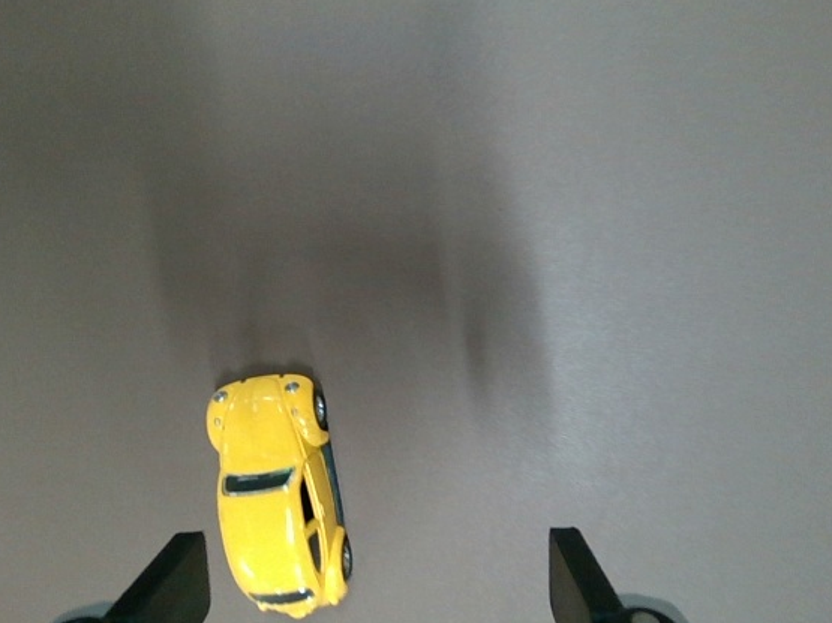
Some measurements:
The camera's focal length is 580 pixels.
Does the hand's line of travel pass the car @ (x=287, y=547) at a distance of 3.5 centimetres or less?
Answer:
No.
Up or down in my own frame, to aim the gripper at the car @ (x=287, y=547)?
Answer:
Down.
